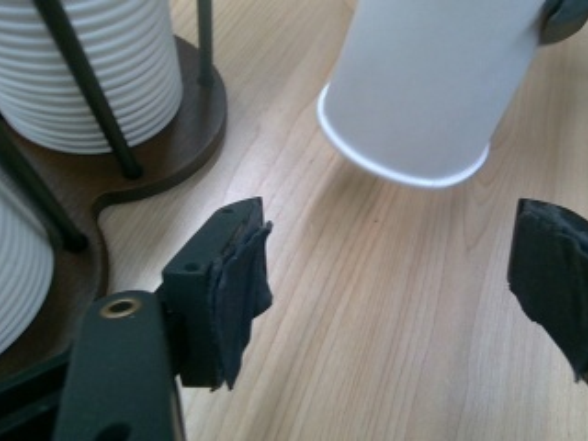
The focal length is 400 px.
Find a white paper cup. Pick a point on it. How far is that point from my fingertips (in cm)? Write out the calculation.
Where the fingertips would meet: at (383, 246), depth ≈ 11.4 cm
White paper cup: at (436, 56), depth ≈ 11.8 cm
Ahead = object depth − fingertip depth = 11.8 − 11.4 = 0.4 cm
Right of the fingertips ≈ 1.6 cm
Down from the fingertips ≈ -5.6 cm
Straight-line distance = √(ahead² + right² + down²) = √(0.4² + 1.6² + (-5.6)²) = 5.8 cm
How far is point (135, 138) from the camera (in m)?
0.177
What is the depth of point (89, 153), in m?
0.172
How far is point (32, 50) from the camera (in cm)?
12.8
